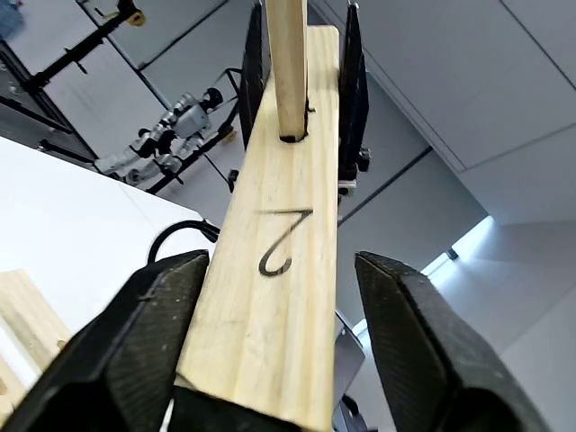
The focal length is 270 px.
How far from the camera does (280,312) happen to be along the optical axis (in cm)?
8.4

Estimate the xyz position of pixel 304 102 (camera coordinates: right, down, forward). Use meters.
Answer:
(0.007, -0.057, 0.117)

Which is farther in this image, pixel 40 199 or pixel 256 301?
pixel 40 199

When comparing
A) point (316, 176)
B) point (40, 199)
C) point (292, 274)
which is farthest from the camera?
point (40, 199)

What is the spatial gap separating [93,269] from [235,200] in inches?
18.06

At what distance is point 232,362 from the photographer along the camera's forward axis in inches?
2.98

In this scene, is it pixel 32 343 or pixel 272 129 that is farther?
pixel 32 343

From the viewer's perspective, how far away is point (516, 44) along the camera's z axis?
1.415 meters

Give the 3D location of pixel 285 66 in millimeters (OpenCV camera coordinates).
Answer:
(-1, -64, 103)

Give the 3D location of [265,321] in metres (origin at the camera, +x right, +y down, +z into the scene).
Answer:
(-0.007, 0.026, 0.082)

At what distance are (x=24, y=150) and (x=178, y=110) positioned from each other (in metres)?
1.514

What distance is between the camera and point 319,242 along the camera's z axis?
9.8 cm

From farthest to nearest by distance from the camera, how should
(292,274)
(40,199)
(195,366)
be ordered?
1. (40,199)
2. (292,274)
3. (195,366)

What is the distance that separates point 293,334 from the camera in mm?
79

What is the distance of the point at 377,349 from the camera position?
0.232ft

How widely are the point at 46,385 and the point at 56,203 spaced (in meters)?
0.590

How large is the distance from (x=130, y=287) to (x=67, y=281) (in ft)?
1.410

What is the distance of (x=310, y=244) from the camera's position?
9.8cm

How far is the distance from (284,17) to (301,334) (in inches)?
4.02

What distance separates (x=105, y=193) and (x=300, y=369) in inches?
30.85

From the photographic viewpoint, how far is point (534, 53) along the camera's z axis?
1372mm

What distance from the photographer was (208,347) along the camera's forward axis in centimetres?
7.3
